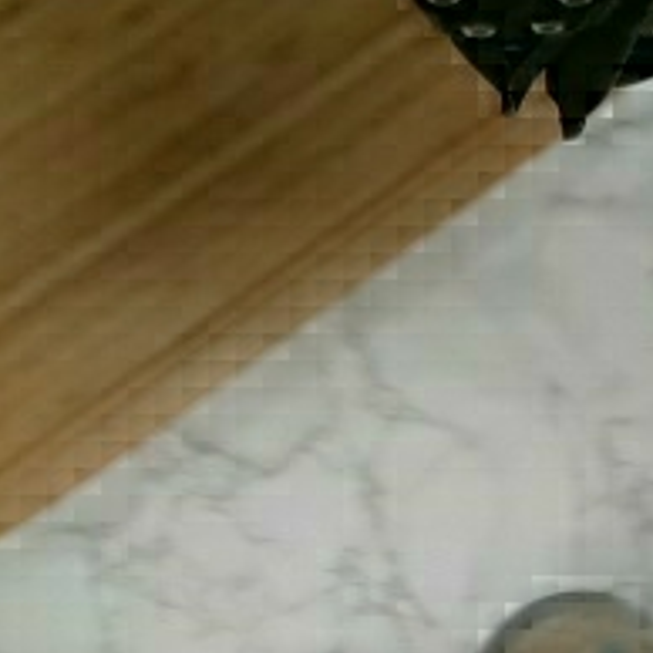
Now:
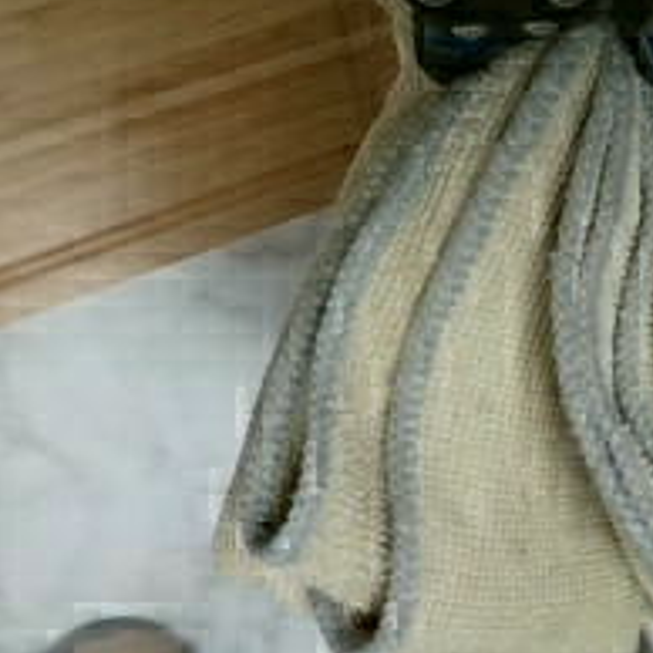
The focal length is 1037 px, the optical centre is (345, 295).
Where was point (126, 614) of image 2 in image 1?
[558, 591]
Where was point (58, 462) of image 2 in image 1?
[443, 432]
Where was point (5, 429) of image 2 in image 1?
[375, 408]
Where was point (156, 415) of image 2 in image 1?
[533, 352]
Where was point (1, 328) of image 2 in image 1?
[342, 296]
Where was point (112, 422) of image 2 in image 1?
[488, 372]
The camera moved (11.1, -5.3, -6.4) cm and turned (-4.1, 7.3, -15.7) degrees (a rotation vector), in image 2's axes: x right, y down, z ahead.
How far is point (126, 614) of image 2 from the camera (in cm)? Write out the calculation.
Same point in image 1: (558, 591)
Lens distortion: small
With the camera's turn undone = (558, 591) rotated by (4.1, -7.3, 15.7) degrees = (347, 537)
Parallax in x = 347 − 126 = 221 px
Pixels from centre = 347 − 345 = 2 px
Depth = (focal length × move right − pixels from centre × move ahead) / parallax = (1037 × 11.1 − 2 × (-6.4)) / 221 = (11510.7 − (-12.8)) / 221 = 11523.5 / 221 = 52.1 cm
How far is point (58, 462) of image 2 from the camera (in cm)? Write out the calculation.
Same point in image 1: (443, 432)
Lens distortion: small
With the camera's turn undone = (443, 432) rotated by (4.1, -7.3, 15.7) degrees = (282, 361)
Parallax in x = 282 − 58 = 224 px
Pixels from centre = 282 − 345 = -63 px
Depth = (focal length × move right − pixels from centre × move ahead) / parallax = (1037 × 11.1 − (-63) × (-6.4)) / 224 = (11510.7 − 403.2) / 224 = 11107.5 / 224 = 49.6 cm
